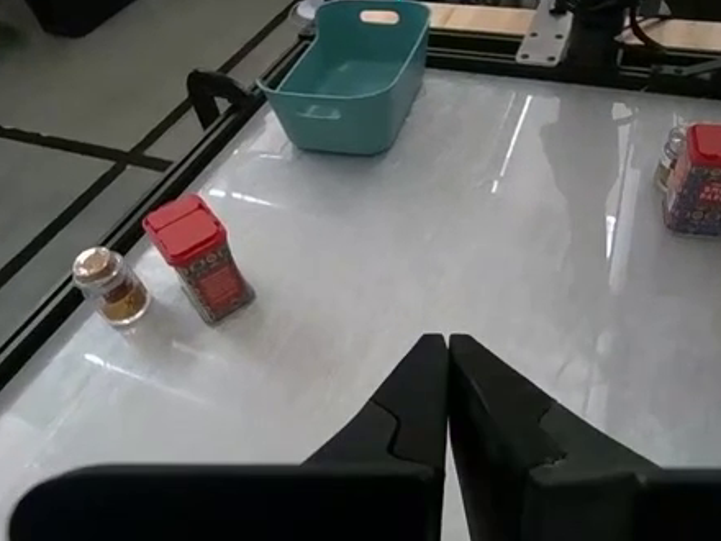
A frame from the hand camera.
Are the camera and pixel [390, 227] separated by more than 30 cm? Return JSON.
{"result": true}
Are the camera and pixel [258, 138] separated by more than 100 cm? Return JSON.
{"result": false}
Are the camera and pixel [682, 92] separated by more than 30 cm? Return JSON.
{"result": true}
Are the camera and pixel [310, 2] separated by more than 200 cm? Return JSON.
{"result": true}
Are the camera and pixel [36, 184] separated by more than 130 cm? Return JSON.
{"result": true}
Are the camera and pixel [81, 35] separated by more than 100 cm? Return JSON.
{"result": true}
